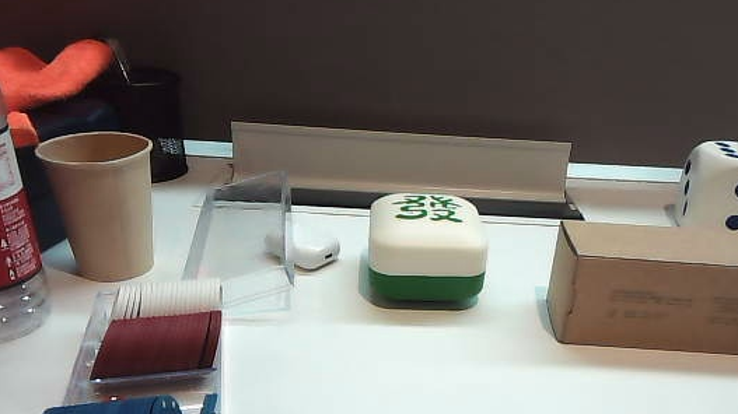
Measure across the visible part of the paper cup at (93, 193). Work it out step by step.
Real span ~ 10.6 cm
Opposite edges: (93, 133), (95, 280)
Span in pixels = sqrt((95 - 93)**2 + (280 - 133)**2) = 147 px
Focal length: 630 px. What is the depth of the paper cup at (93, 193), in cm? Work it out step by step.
Distance from the camera = focal length * real span / span in pixels = 630 * 10.6 / 147 = 45.4 cm
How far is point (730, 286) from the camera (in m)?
0.420
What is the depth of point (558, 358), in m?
0.424
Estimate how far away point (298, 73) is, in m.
0.681
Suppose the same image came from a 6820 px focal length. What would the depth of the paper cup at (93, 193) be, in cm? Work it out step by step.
Distance from the camera = focal length * real span / span in pixels = 6820 * 10.6 / 147 = 491.8 cm
